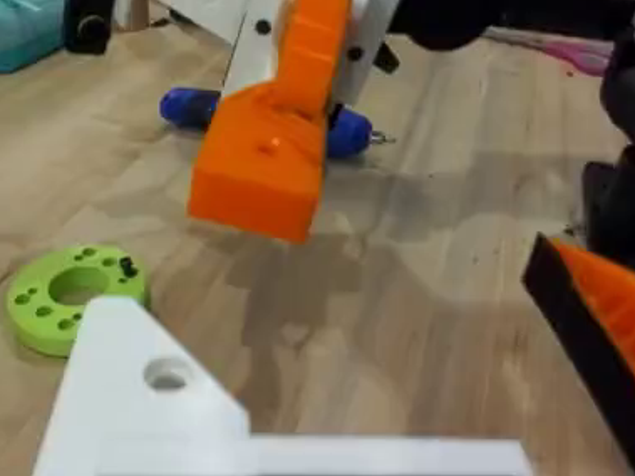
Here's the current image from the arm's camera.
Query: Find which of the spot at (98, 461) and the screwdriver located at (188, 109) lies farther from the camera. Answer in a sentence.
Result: The more distant is the screwdriver located at (188, 109).
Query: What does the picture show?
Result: It shows orange, white and black robot parts above a wooden surface with a green ring and a blue tool on it.
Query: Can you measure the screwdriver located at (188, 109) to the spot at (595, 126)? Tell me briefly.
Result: Close to 42.2 cm.
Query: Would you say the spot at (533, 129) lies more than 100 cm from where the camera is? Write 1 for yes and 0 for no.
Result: 0
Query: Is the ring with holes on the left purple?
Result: No, the ring with holes on the left is green.
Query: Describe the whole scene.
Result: A wooden surface is seen close up, with orange, white and black mechanical parts reaching into view. A green ring with holes lies on the left, and a blue tool with a metal tip lies behind an orange block. Part of a teal object shows in the upper left corner, and something pink is at the upper right.
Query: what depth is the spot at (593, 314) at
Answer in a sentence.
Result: It's 14.4 cm away.
